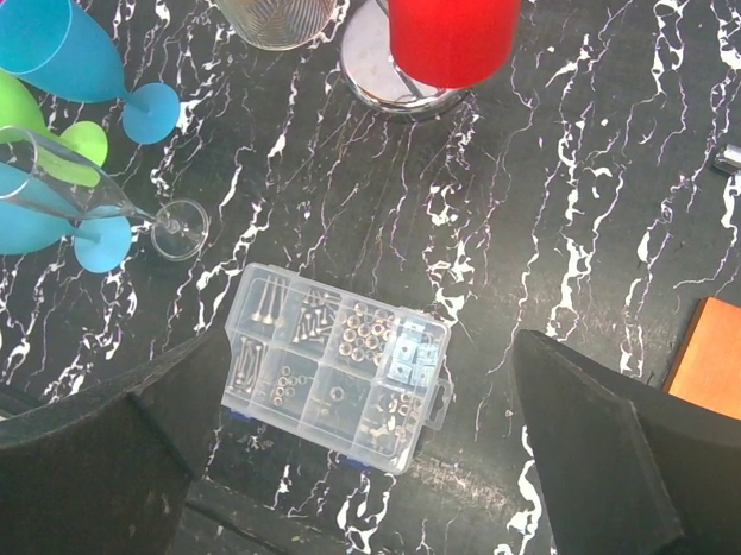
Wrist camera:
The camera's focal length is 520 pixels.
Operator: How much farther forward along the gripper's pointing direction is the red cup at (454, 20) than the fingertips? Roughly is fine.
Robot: 20 centimetres in the pointing direction.
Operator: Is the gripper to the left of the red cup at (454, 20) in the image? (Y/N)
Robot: Y
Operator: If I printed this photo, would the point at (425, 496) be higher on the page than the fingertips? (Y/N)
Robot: N.
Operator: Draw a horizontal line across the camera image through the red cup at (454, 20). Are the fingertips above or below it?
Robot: In the camera image, the fingertips are below the red cup at (454, 20).
